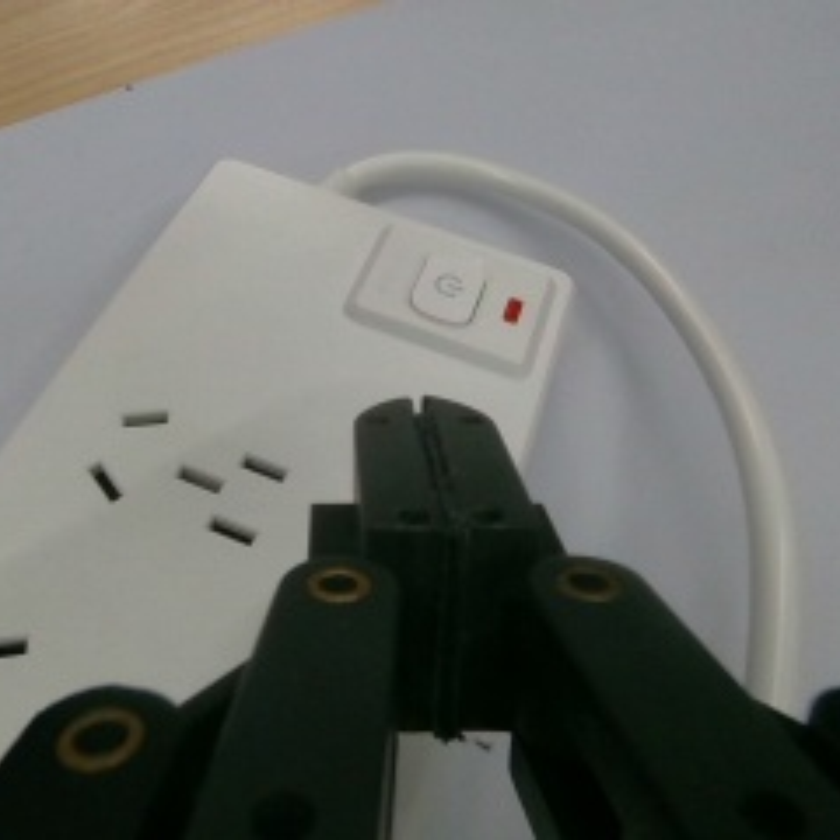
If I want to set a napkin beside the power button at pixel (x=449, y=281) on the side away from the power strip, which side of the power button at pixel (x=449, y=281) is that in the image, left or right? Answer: Right.
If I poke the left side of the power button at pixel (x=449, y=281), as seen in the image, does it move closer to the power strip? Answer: No.
